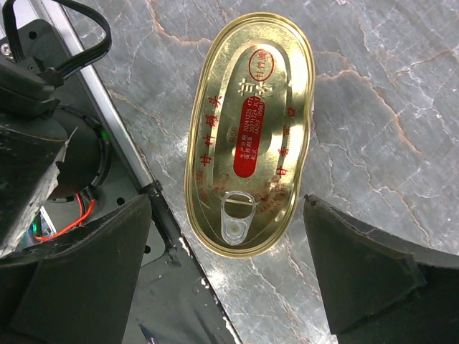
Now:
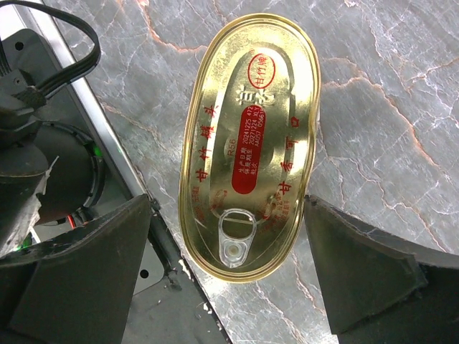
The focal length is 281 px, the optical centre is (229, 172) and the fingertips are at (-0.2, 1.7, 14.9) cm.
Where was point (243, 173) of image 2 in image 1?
[244, 158]
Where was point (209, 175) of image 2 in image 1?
[212, 160]
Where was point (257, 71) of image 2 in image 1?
[257, 65]
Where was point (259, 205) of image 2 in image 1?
[258, 188]
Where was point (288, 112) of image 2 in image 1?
[285, 103]
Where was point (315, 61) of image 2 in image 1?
[310, 57]
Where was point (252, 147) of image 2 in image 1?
[252, 135]
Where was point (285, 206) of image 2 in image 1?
[282, 189]
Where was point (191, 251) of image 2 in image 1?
[196, 229]
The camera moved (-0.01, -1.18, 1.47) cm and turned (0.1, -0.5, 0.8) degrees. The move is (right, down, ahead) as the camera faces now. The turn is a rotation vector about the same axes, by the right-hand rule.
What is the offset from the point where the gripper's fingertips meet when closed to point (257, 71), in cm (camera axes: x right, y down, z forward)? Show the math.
Same point in image 1: (257, 65)
Lens distortion: small
Corrected for the turn = (257, 65) rotated by (-0.1, 0.5, -0.8) degrees = (258, 65)
Disparity in y = 65 − 71 = -6 px, too small to triangulate
Depth ≈ 15.4 cm
Right of the camera = (x − centre x) × depth / focal length = (257 − 229) × 15.4 / 281 = 1.5 cm
Down from the camera = (y − centre y) × depth / focal length = (71 − 172) × 15.4 / 281 = -5.5 cm
From the fingertips = (right, down, depth) − fingertips = (1.5, -5.5, 15.4) − (-0.2, 1.7, 14.9) = (1.7, -7.2, 0.5) cm
If I closed now, would that point be between the fingertips? no
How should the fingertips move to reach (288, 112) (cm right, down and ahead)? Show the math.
Same point in image 1: (285, 103)
Lens distortion: too large to triangulate
Depth ≈ 15.4 cm
Right of the camera = (x − centre x) × depth / focal length = (288 − 229) × 15.4 / 281 = 3.2 cm
Down from the camera = (y − centre y) × depth / focal length = (112 − 172) × 15.4 / 281 = -3.3 cm
From the fingertips = (right, down, depth) − fingertips = (3.2, -3.3, 15.4) − (-0.2, 1.7, 14.9) = (3.4, -5.0, 0.5) cm
If I closed now, would that point be between the fingertips? no
